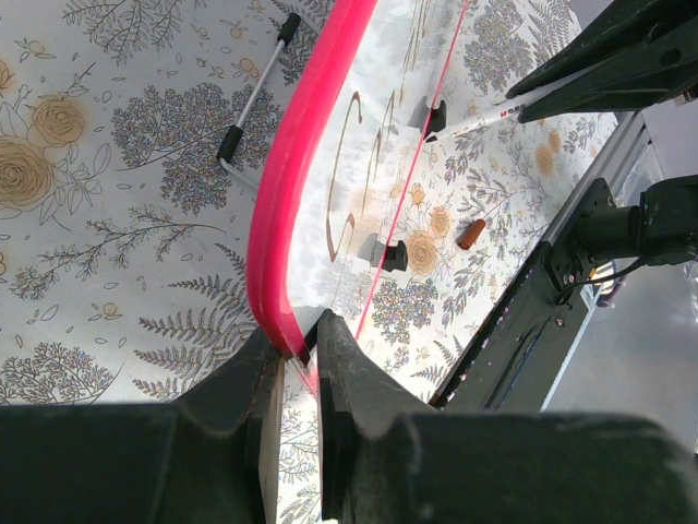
### Next, the distance between pixel (1, 235) and pixel (536, 130). Answer in inches.
22.3 in

### Which is closer: pixel (401, 403), pixel (11, 235)?
pixel (401, 403)

### From the camera, how far is pixel (46, 45) (inches)?
10.3 in

### Checking: how far is pixel (216, 298) from my camera right now (inches)?
12.3 in

### Where along the depth axis is pixel (19, 367), counting from the camera (inches)?
9.4 in

### What's the length of the vector from pixel (19, 367) to pixel (401, 403) (inches)?
9.8 in

### I need to know which is nearer the camera, pixel (1, 235) or pixel (536, 130).
pixel (1, 235)

### Between pixel (216, 298) and pixel (46, 45), how far is it (inches)?
7.2 in

